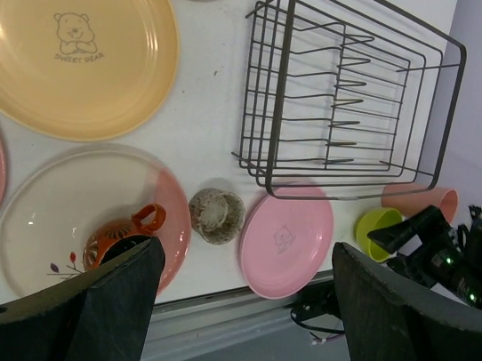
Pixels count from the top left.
If the yellow-orange plate @ (75, 57) must end up exactly halfway across the photo, which way does it travel, left or right?
[A] left [B] right
[B] right
If you stood in front of the camera looking at it, would the yellow-orange plate @ (75, 57) be on your right?
[A] yes [B] no
[A] yes
